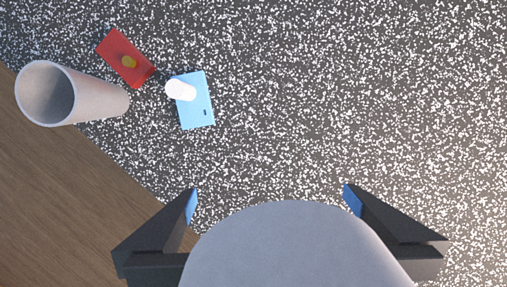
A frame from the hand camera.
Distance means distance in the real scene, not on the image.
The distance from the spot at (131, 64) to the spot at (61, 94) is 9.0 cm.
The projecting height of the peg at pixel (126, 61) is 1.0 cm.
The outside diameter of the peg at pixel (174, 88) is 2.4 cm.
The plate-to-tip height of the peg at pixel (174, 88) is 4.6 cm.
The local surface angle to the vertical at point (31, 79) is 6°.
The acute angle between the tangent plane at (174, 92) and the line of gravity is 90°.
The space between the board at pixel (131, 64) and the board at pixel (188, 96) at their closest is 2.8 cm.
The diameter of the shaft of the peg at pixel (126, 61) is 1.4 cm.
